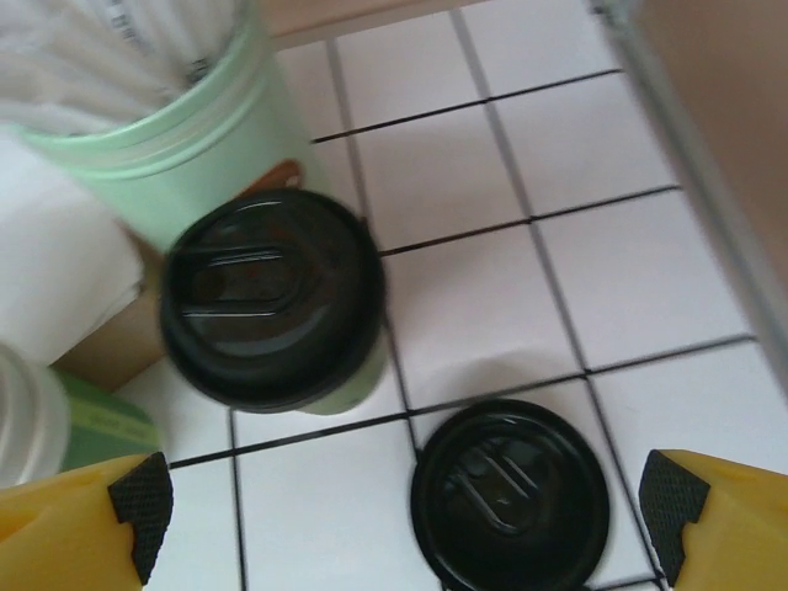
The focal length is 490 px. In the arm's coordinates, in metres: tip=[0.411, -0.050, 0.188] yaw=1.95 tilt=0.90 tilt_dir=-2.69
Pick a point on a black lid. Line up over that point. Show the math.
Black lid: at (510, 505)
Going straight down, the gripper lands at: (433, 505)
Offset right in the image ≈ 0.035 m
Offset up in the image ≈ 0.000 m
Image right, in the arm's axes = (cos(yaw), sin(yaw)) = (cos(1.95), sin(1.95)) = (-0.370, 0.929)
Image up, in the arm's axes = (-sin(yaw), cos(yaw)) = (-0.929, -0.370)
Move = offset right * image right + offset up * image up = 0.035 * (-0.370, 0.929) + 0.000 * (-0.929, -0.370) = (-0.013, 0.033) m
New position = tip + move = (0.411, -0.050) + (-0.013, 0.033) = (0.398, -0.017) m
Distance to move = sqrt((-0.013)^2 + 0.033^2) = 0.035 m
Lined up before the move (within 0.02 m)? 0.035 >= 0.02, so no
